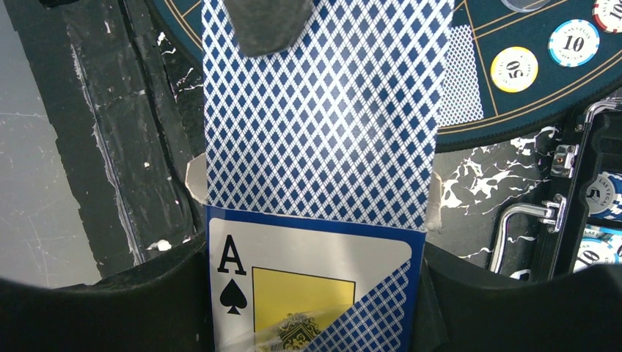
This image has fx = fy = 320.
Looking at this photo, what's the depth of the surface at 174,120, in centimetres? I'd estimate 33.8 cm.
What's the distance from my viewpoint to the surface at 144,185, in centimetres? Looks like 34.7 cm.
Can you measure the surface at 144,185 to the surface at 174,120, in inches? Just about 3.1 in.
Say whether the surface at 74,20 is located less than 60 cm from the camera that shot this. yes
